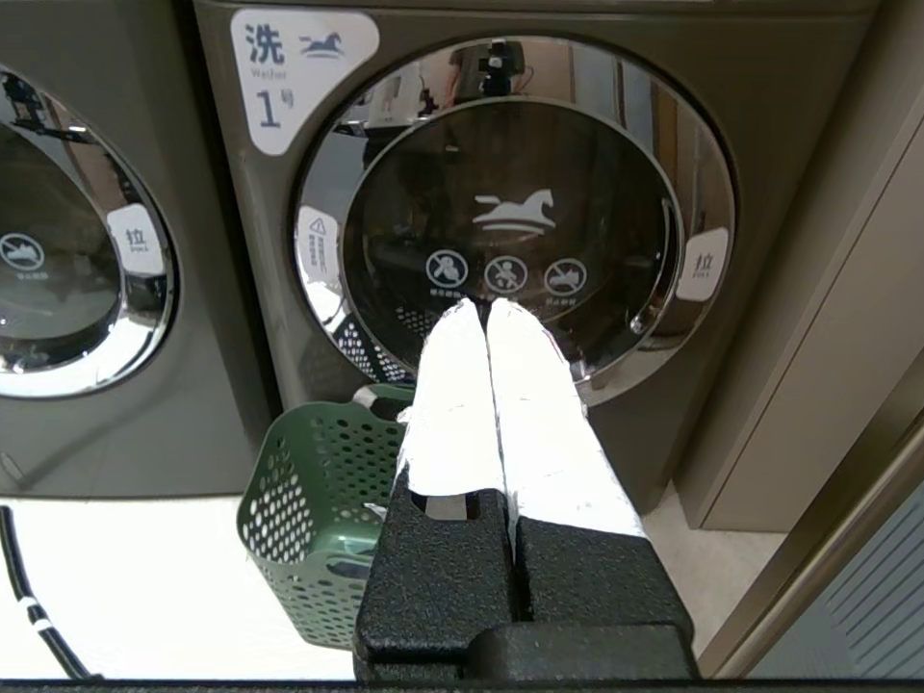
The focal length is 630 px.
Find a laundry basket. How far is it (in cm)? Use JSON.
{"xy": [325, 470], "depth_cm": 103.4}
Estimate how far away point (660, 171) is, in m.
0.683
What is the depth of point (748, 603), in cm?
71.6
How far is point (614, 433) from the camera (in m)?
0.978
